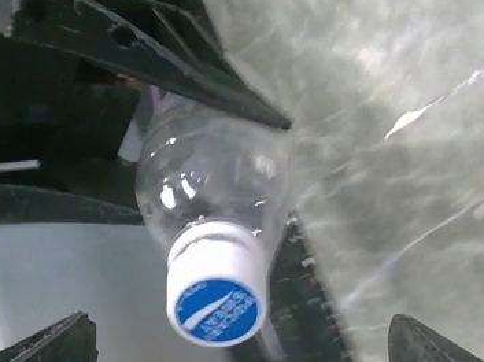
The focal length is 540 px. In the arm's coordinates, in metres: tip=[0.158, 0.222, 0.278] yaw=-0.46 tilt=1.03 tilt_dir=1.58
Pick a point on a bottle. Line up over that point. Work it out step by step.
Bottle: pixel (213, 183)
Spot straight below the gripper: (255, 321)
Offset right in the picture ~ -0.030 m
Offset up in the picture ~ 0.043 m
Picture right, in the arm's axes = (cos(yaw), sin(yaw)) = (cos(-0.46), sin(-0.46)) = (0.896, -0.444)
Picture up, in the arm's axes = (-sin(yaw), cos(yaw)) = (0.444, 0.896)
Move = offset right * picture right + offset up * picture up = -0.030 * (0.896, -0.444) + 0.043 * (0.444, 0.896) = (-0.008, 0.052) m
Target = tip + move = (0.158, 0.222) + (-0.008, 0.052) = (0.150, 0.274) m
Length of the move = sqrt((-0.008)**2 + 0.052**2) = 0.053 m
Lined up already (within 0.02 m)? 0.053 >= 0.02, so no
